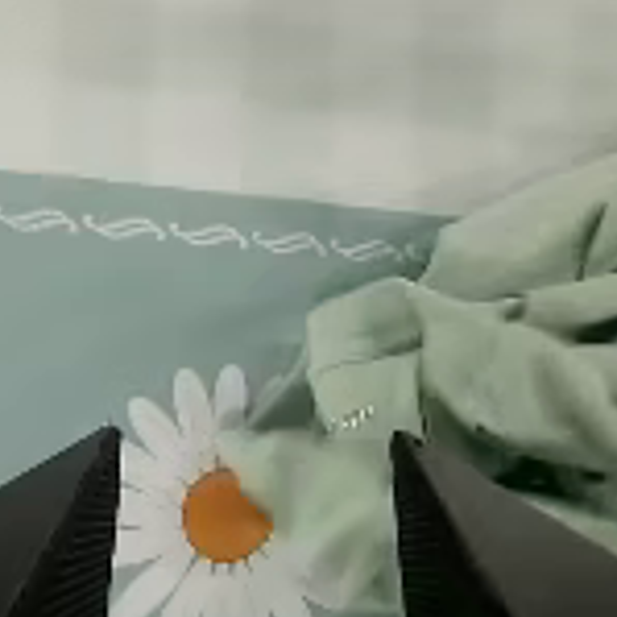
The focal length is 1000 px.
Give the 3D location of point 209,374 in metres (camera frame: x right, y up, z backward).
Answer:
(-0.040, -0.027, -0.400)

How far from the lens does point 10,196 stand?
383 mm

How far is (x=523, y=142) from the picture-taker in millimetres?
457

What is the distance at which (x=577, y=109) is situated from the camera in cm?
46.7

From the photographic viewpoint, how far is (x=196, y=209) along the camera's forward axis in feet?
1.332

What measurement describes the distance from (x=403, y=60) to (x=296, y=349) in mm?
139

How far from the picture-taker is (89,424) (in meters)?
0.382

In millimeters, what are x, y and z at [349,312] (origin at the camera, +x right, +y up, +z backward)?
(17, -2, -404)

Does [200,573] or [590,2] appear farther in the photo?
[590,2]

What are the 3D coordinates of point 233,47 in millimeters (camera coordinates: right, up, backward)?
(-31, 110, -418)

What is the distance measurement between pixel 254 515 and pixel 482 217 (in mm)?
158

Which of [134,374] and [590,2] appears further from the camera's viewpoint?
[590,2]

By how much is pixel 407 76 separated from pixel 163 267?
0.140 meters

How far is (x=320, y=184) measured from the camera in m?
0.424

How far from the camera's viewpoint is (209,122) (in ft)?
1.350

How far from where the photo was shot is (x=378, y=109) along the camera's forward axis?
1.431 feet

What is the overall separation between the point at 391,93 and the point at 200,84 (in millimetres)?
85

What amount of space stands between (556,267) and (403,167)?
0.258ft

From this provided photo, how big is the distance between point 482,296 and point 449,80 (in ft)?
0.341

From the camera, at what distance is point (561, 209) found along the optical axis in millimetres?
419
